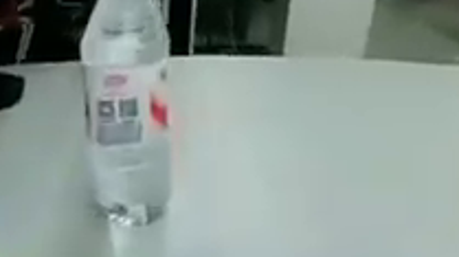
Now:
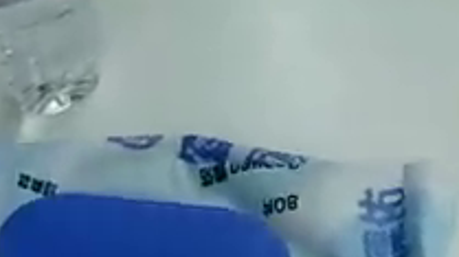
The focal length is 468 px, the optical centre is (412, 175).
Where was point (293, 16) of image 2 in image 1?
[300, 154]
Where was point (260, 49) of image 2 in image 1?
[285, 183]
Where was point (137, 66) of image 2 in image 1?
[192, 193]
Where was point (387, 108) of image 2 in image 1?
[387, 228]
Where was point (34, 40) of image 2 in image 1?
[133, 172]
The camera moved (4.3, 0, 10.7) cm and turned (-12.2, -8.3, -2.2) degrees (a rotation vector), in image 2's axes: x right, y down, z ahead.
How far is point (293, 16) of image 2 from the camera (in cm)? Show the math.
Same point in image 1: (300, 154)
Lens distortion: too large to triangulate
Estimated depth ≈ 29.5 cm
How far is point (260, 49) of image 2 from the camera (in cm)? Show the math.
Same point in image 1: (285, 183)
Lens distortion: too large to triangulate
Estimated depth ≈ 25.8 cm
